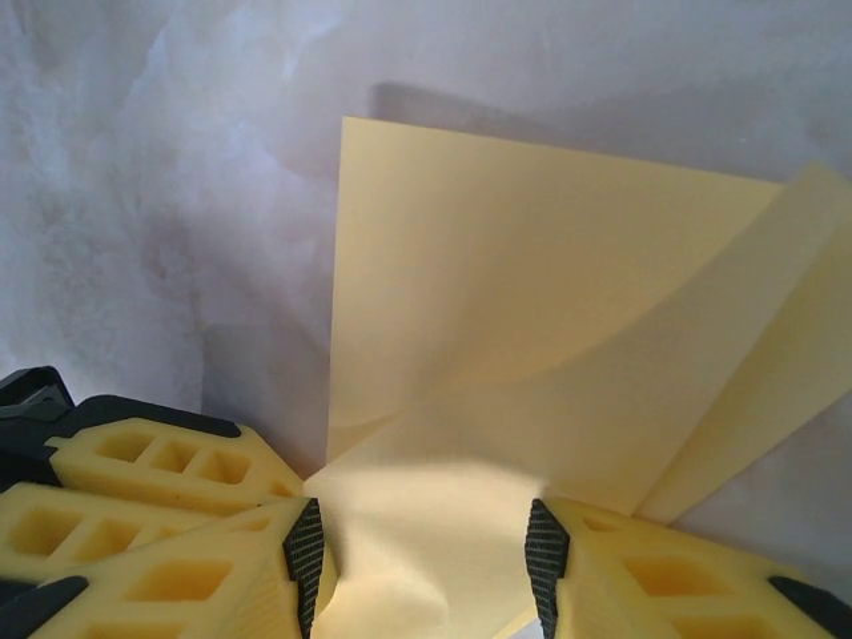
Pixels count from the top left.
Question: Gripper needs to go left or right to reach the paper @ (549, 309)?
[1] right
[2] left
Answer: [1]

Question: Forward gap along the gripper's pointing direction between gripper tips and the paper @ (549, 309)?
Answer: 0.8 cm

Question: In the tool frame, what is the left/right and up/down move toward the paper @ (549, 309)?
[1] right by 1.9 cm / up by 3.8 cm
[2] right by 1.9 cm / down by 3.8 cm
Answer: [1]

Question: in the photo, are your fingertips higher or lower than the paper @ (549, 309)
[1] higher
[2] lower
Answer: [2]

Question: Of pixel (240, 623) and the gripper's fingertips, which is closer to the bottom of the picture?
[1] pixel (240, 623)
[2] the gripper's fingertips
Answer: [1]

